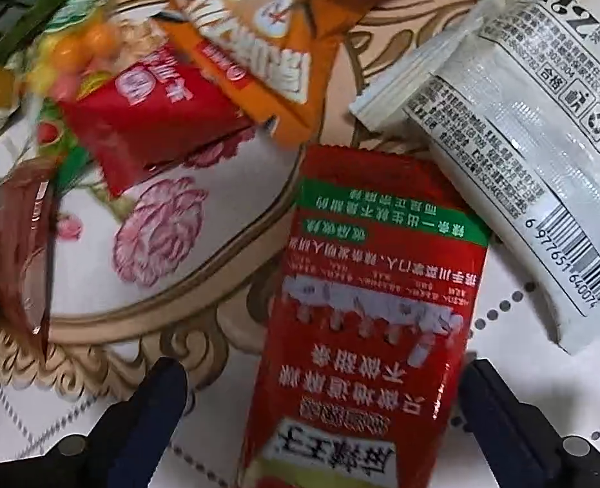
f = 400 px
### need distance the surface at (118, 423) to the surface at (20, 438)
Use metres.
0.135

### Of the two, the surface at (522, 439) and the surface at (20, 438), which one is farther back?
surface at (20, 438)

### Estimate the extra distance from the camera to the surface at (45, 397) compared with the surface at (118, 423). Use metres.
0.068

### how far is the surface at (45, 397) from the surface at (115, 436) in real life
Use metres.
0.107

